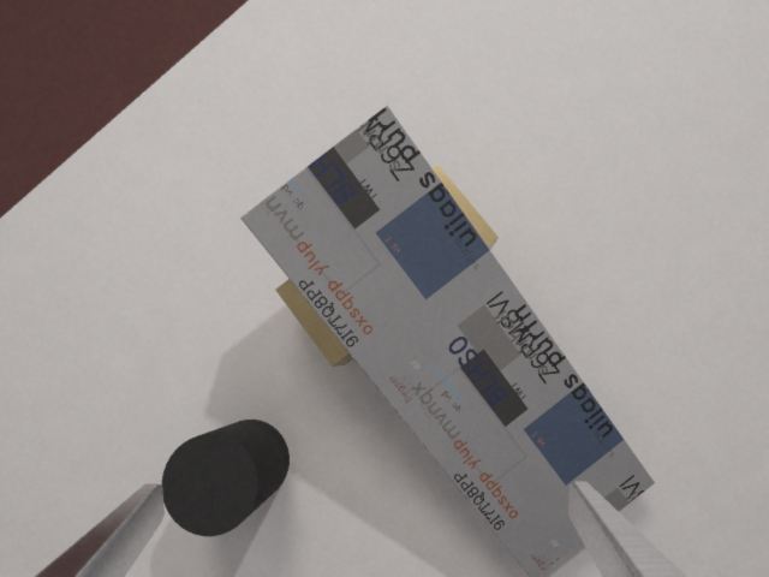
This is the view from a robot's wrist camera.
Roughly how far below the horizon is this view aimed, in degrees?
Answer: 82
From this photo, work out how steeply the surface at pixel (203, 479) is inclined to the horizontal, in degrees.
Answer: 0
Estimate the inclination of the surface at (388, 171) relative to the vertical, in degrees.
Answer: 71
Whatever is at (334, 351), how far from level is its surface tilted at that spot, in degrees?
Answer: 0
